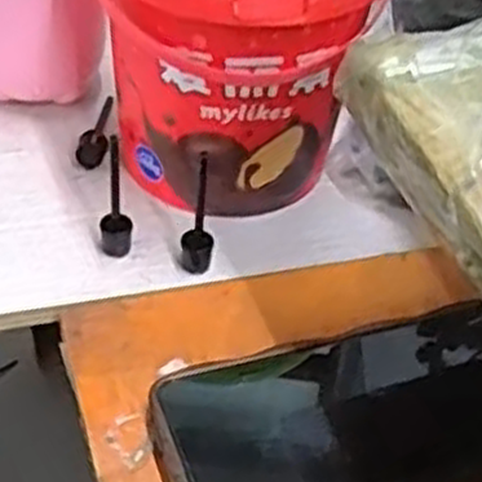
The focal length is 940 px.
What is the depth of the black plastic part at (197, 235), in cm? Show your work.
Opposite edges: (201, 155), (194, 276)
Real span: about 5.4 cm
Span in pixels = sqrt((201 - 194)^2 + (276 - 155)^2) = 121 px
Depth = focal length * real span / span in pixels = 940 * 5.4 / 121 = 42.0 cm
